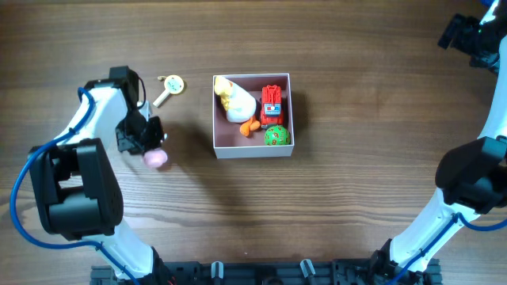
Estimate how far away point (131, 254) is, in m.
0.61
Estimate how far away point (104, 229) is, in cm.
49.7
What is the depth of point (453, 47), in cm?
69.3
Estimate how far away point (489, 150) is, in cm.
45.9
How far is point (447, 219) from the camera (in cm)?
57.0
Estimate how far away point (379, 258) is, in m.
0.71
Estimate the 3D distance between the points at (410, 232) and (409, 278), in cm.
10.1
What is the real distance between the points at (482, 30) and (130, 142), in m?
0.73
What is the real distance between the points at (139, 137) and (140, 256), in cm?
25.8
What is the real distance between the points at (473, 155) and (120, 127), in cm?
61.8
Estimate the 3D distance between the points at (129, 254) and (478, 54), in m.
0.72
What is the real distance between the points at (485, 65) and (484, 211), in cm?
31.5
